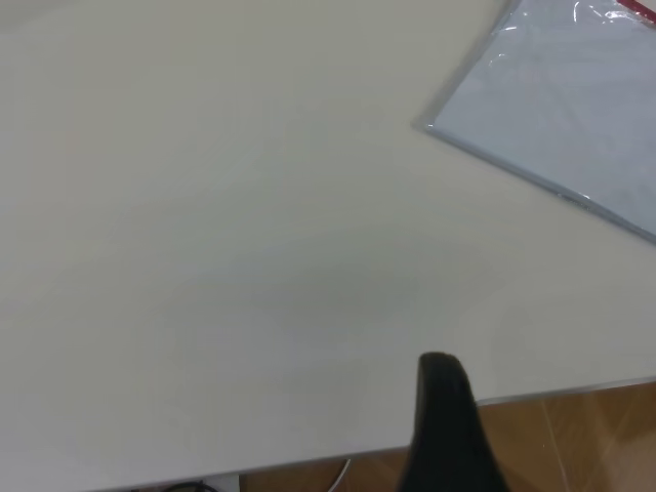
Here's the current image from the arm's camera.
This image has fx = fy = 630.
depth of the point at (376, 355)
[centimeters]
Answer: The camera is 47.7 cm from the point at (376, 355).
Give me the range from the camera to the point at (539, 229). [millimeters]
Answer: It's 521 mm away.
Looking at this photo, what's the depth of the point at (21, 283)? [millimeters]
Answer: Estimated at 509 mm.
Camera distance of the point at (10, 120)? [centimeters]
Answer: Roughly 58.0 cm.
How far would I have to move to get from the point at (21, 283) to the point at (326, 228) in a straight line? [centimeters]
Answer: Looks like 24.9 cm.
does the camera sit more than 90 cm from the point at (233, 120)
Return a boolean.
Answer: False
